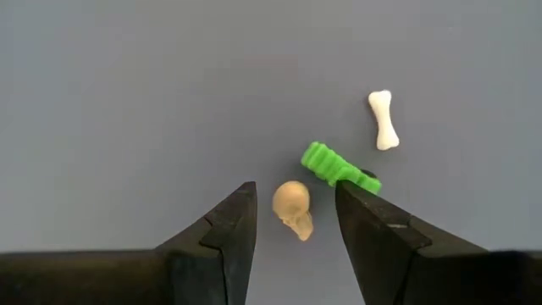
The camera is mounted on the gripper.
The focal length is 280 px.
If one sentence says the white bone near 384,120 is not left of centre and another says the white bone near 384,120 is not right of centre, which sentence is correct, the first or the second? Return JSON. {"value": "the first"}
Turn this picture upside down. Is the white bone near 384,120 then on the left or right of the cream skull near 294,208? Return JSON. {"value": "left"}
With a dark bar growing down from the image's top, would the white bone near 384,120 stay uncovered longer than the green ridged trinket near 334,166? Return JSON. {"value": "no"}
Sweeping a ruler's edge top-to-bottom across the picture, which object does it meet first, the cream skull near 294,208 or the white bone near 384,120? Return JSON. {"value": "the white bone"}
